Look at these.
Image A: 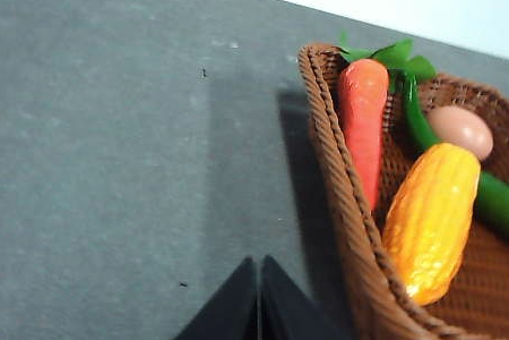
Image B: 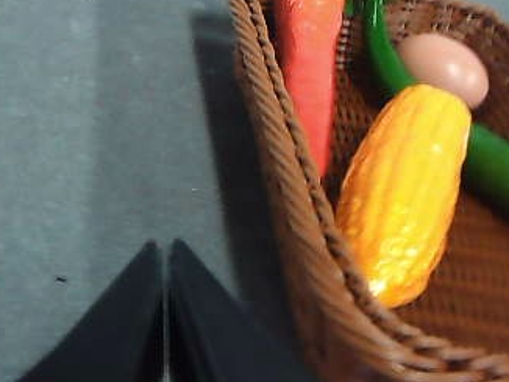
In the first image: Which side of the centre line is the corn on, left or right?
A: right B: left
A
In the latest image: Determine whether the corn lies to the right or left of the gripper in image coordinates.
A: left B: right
B
